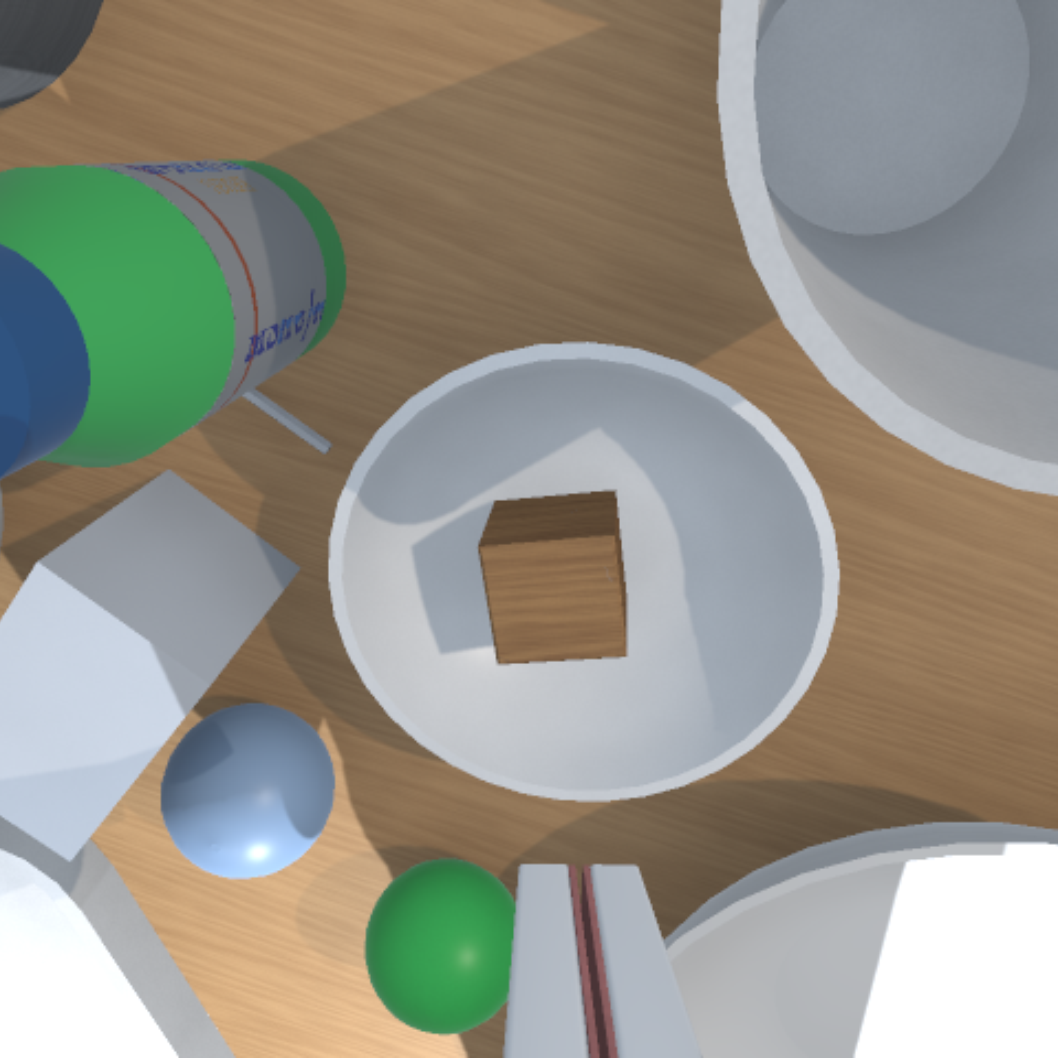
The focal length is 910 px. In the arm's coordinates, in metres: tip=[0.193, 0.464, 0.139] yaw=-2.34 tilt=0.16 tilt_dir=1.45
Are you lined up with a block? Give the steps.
Block: pixel (104, 660)
Going straight down, the gripper lands at: (598, 567)
Offset right in the picture ≈ -0.096 m
Offset up in the picture ≈ -0.017 m
Picture right, in the arm's axes = (cos(yaw), sin(yaw)) = (cos(-2.34), sin(-2.34)) = (-0.696, -0.718)
Picture up, in the arm's axes = (-sin(yaw), cos(yaw)) = (0.718, -0.696)
Move = offset right × picture right + offset up × picture up = -0.096 × (-0.696, -0.718) + (-0.017) × (0.718, -0.696) = (0.055, 0.081) m
New position = tip + move = (0.193, 0.464) + (0.055, 0.081) = (0.248, 0.545) m
Length of the move = √(0.055² + 0.081²) = 0.098 m
Lined up (within 0.02 m)? 0.098 ≥ 0.02, so no
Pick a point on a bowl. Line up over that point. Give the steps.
Bowl: pixel (688, 569)
Going straight down, the gripper lands at: (598, 567)
Offset right in the picture ≈ 0.020 m
Offset up in the picture ≈ -0.012 m
Picture right, in the arm's axes = (cos(yaw), sin(yaw)) = (cos(-2.34), sin(-2.34)) = (-0.696, -0.718)
Picture up, in the arm's axes = (-sin(yaw), cos(yaw)) = (0.718, -0.696)
Move = offset right × picture right + offset up × picture up = 0.020 × (-0.696, -0.718) + (-0.012) × (0.718, -0.696) = (-0.023, -0.006) m
New position = tip + move = (0.193, 0.464) + (-0.023, -0.006) = (0.170, 0.458) m
Length of the move = √((-0.023)² + (-0.006)²) = 0.024 m
Already lined up (within 0.02 m)? 0.024 ≥ 0.02, so no
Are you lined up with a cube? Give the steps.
Cube: pixel (556, 578)
Going straight down, the gripper lands at: (598, 567)
Offset right in the picture ≈ -0.009 m
Offset up in the picture ≈ -0.003 m
Picture right, in the arm's axes = (cos(yaw), sin(yaw)) = (cos(-2.34), sin(-2.34)) = (-0.696, -0.718)
Picture up, in the arm's axes = (-sin(yaw), cos(yaw)) = (0.718, -0.696)
Move = offset right × picture right + offset up × picture up = -0.009 × (-0.696, -0.718) + (-0.003) × (0.718, -0.696) = (0.004, 0.009) m
New position = tip + move = (0.193, 0.464) + (0.004, 0.009) = (0.197, 0.473) m
Length of the move = √(0.004² + 0.009²) = 0.010 m
Lined up (within 0.02 m)? 0.010 < 0.02, so yes
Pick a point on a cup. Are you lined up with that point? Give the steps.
Cup: pixel (984, 223)
Going straight down, the gripper lands at: (598, 567)
Offset right in the picture ≈ 0.064 m
Offset up in the picture ≈ 0.066 m
Picture right, in the arm's axes = (cos(yaw), sin(yaw)) = (cos(-2.34), sin(-2.34)) = (-0.696, -0.718)
Picture up, in the arm's axes = (-sin(yaw), cos(yaw)) = (0.718, -0.696)
Move = offset right × picture right + offset up × picture up = 0.064 × (-0.696, -0.718) + 0.066 × (0.718, -0.696) = (0.003, -0.092) m
New position = tip + move = (0.193, 0.464) + (0.003, -0.092) = (0.196, 0.372) m
Length of the move = √(0.003² + (-0.092)²) = 0.092 m
Lined up (within 0.02 m)? 0.092 ≥ 0.02, so no
